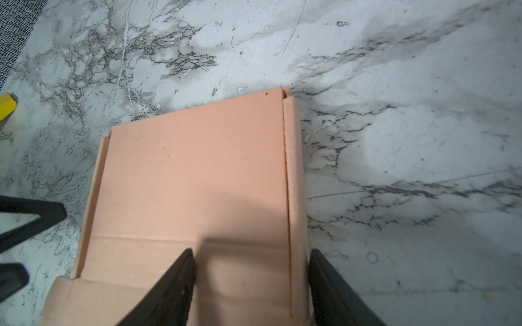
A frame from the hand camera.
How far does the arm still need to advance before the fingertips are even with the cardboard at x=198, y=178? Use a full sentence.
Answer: The cardboard at x=198, y=178 lies ahead of the gripper tips, along the gripper axis, by 3.1 cm.
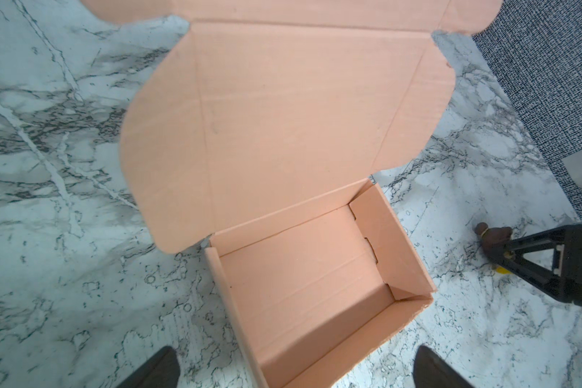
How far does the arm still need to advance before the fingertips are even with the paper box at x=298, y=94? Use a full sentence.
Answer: The paper box at x=298, y=94 lies ahead of the gripper tips, along the gripper axis, by 6.0 cm.
